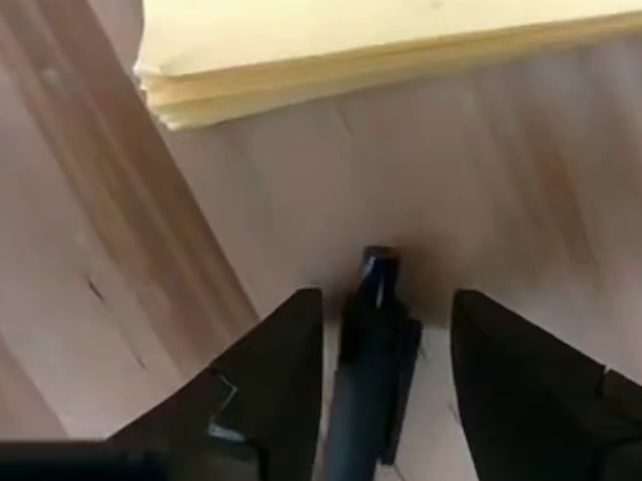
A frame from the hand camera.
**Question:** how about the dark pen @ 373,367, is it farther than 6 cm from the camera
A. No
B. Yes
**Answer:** B. Yes

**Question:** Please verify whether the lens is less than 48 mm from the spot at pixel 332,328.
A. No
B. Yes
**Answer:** A. No

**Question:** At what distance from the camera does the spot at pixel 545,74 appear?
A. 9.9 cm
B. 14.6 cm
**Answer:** A. 9.9 cm

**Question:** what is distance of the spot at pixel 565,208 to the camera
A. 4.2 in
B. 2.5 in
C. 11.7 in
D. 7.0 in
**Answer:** A. 4.2 in

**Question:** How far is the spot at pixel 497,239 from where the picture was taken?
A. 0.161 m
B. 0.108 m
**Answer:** B. 0.108 m

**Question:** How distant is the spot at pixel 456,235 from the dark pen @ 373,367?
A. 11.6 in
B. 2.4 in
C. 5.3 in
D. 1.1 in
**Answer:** D. 1.1 in

